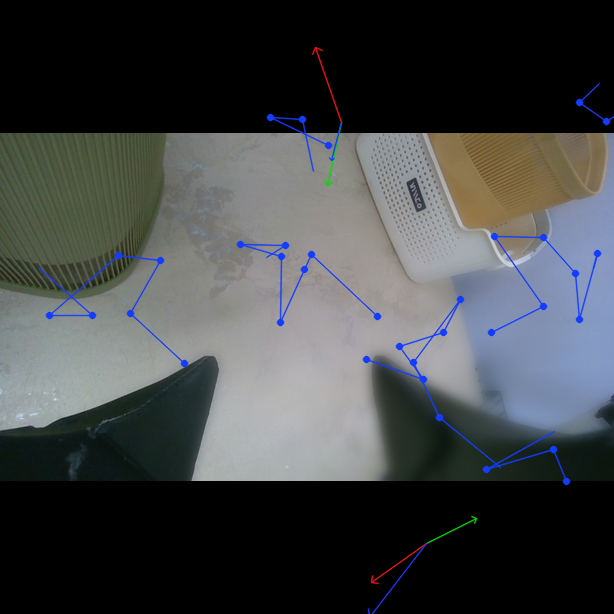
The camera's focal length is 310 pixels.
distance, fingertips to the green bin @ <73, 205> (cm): 17.9
